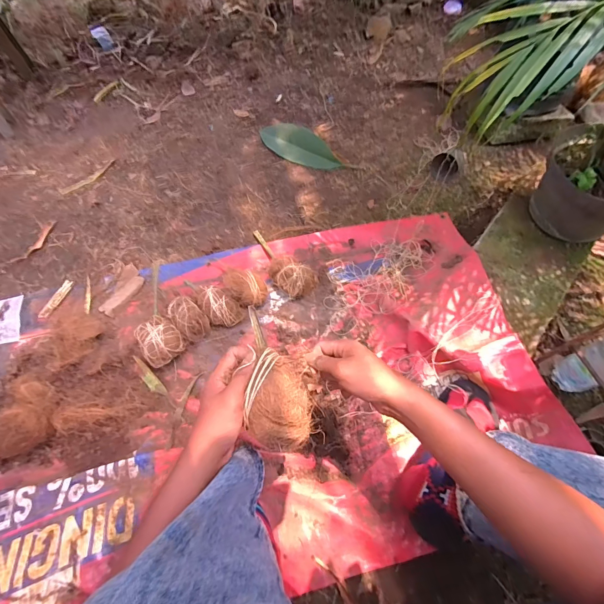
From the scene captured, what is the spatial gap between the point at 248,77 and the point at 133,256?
82.1 cm

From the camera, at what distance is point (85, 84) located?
123.8 cm

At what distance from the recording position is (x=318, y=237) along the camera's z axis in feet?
2.944

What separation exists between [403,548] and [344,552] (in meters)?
0.103

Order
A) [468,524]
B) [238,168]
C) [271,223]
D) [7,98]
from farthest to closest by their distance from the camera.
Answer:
[7,98] > [238,168] > [271,223] > [468,524]

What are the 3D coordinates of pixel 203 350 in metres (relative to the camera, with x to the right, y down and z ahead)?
(-0.216, 0.105, 0.751)

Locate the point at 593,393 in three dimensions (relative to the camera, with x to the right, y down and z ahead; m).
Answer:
(0.581, 0.182, 0.685)

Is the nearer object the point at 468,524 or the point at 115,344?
the point at 468,524

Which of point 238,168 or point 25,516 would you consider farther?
point 238,168

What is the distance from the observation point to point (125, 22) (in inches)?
55.79

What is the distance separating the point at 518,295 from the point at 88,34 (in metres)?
1.830

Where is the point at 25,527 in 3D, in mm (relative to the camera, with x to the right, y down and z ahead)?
(-496, 404, 616)

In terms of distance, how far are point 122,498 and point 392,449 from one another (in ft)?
1.694

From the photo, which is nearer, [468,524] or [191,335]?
[468,524]

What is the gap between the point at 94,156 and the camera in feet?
3.561

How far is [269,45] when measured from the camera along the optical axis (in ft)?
4.362

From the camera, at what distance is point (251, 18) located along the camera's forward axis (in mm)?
1390

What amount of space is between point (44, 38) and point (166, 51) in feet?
1.745

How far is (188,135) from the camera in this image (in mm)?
1111

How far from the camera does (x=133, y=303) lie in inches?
32.03

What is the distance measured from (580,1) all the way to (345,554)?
828 mm

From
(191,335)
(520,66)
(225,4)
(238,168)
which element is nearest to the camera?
(520,66)

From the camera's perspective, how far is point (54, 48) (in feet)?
4.505
